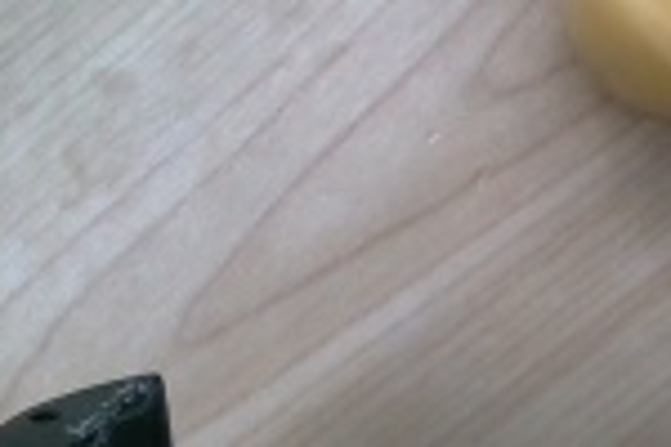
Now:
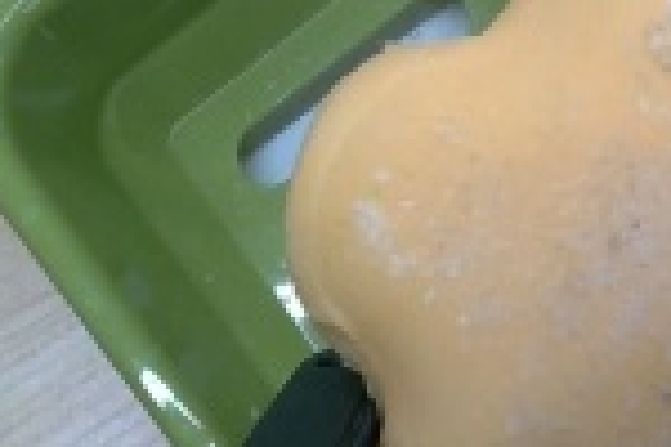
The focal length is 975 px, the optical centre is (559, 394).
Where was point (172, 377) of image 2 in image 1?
out of view
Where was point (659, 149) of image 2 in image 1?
out of view
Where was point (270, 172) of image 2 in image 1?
out of view
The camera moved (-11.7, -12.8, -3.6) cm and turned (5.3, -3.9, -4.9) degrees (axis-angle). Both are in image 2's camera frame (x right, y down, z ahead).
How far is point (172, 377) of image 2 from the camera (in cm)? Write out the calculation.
Same point in image 1: out of view, so can't triangulate
Estimated depth ≈ 12.4 cm
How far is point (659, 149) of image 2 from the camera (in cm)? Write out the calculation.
Same point in image 1: out of view, so can't triangulate
Estimated depth ≈ 7.4 cm
